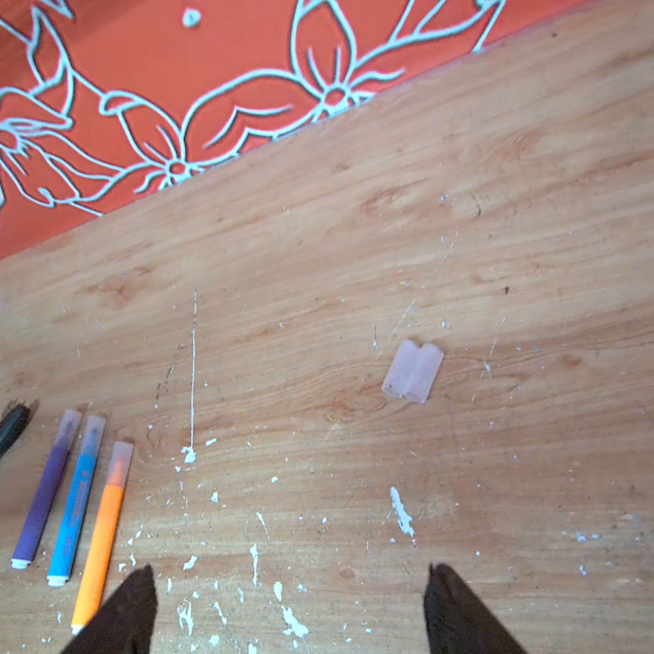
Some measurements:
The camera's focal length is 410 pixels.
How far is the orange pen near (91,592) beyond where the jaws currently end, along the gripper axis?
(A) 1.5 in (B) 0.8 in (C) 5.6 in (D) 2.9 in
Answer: C
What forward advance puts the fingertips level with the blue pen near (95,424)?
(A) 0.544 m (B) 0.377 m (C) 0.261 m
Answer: C
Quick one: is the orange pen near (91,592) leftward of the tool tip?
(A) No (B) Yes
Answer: B
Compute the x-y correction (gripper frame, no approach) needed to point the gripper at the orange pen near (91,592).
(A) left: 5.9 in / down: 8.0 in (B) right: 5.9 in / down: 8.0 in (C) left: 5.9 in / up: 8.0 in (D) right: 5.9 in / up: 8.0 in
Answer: A
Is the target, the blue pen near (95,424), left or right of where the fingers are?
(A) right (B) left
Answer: B
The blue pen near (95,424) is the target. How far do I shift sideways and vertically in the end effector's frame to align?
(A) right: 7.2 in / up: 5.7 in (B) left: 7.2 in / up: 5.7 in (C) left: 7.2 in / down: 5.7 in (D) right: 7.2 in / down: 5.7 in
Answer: C
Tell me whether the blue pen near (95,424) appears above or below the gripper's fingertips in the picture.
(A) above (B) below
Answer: A
